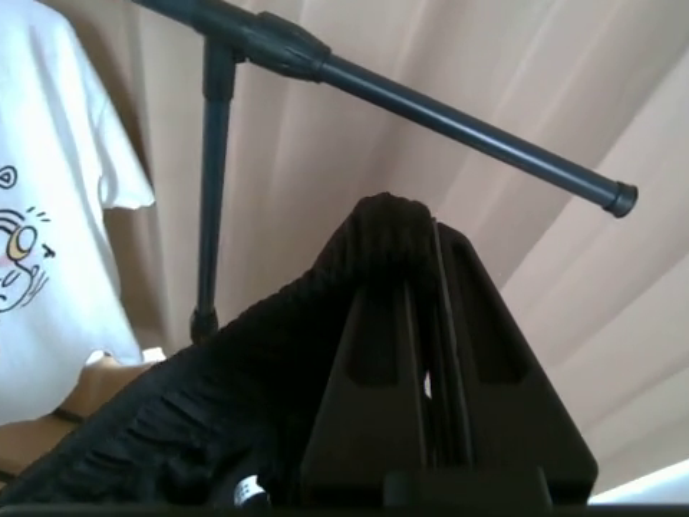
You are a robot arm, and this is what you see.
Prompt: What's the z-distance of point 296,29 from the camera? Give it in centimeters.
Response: 30.3 cm

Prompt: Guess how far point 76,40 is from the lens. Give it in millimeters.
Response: 586 mm

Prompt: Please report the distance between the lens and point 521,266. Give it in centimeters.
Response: 69.8 cm

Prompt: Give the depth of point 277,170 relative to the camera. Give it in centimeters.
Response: 69.3 cm

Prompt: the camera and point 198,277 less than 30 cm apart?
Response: no

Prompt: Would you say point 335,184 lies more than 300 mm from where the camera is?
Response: yes

